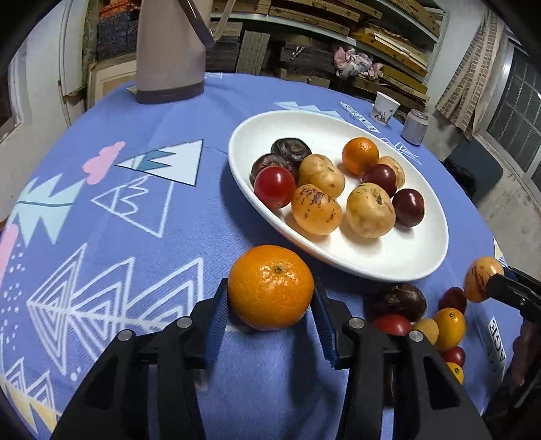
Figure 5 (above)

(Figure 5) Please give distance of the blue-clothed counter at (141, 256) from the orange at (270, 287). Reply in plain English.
I'd say 10.1 cm.
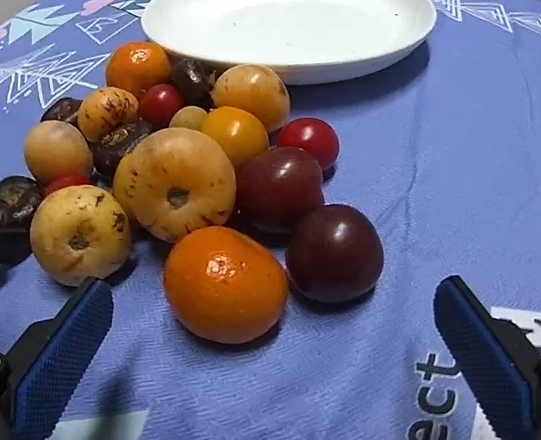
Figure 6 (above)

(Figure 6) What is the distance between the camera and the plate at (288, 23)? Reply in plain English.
32.4 cm or so.
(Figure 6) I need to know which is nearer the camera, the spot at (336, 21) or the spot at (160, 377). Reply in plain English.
the spot at (160, 377)
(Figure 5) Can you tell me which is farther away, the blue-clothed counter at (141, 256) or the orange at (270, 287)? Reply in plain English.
The blue-clothed counter sits farther back.
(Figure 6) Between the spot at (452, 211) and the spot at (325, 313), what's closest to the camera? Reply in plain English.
The spot at (325, 313) sits closer.
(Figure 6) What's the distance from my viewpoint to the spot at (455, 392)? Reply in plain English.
12.9 cm from the camera.
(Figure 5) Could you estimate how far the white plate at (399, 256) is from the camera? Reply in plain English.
Roughly 16.9 cm from the viewpoint.
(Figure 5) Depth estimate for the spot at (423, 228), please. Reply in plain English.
The camera is 19.4 cm from the spot at (423, 228).
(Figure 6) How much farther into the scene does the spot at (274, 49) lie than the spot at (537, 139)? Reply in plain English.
Depth difference is 7.2 cm.
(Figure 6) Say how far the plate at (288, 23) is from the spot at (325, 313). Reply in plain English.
Around 27.2 cm.
